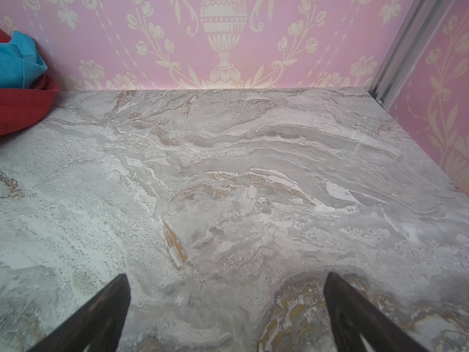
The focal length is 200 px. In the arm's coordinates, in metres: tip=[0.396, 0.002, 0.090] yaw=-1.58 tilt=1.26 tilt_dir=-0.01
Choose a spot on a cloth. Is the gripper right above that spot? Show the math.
Cloth: pixel (9, 114)
Going straight down, the gripper lands at: (225, 321)
Error right in the picture: about -0.311 m
Error up in the picture: about 0.233 m
Picture right, in the arm's axes = (cos(yaw), sin(yaw)) = (cos(-1.58), sin(-1.58)) = (-0.009, -1.000)
Picture up, in the arm's axes = (-sin(yaw), cos(yaw)) = (1.000, -0.009)
Move = error right * picture right + error up * picture up = -0.311 * (-0.009, -1.000) + 0.233 * (1.000, -0.009) = (0.236, 0.309) m
Target = tip + move = (0.396, 0.002) + (0.236, 0.309) = (0.632, 0.311) m
Distance to move = sqrt(0.236^2 + 0.309^2) = 0.389 m
Lined up (within 0.02 m)? 0.389 >= 0.02, so no
